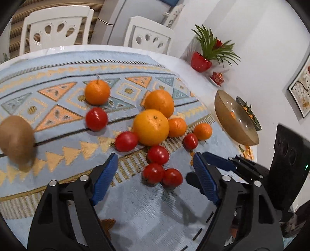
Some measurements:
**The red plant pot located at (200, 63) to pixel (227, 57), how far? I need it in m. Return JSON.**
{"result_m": 0.258}

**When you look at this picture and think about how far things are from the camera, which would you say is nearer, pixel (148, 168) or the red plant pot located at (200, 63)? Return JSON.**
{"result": "pixel (148, 168)"}

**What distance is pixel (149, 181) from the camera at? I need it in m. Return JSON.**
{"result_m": 0.139}

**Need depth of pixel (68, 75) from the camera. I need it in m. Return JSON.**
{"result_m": 0.186}

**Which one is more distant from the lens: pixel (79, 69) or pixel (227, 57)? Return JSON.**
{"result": "pixel (227, 57)"}

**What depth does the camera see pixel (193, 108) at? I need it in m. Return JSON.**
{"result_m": 0.331}

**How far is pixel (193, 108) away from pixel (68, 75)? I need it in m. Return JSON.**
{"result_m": 0.332}

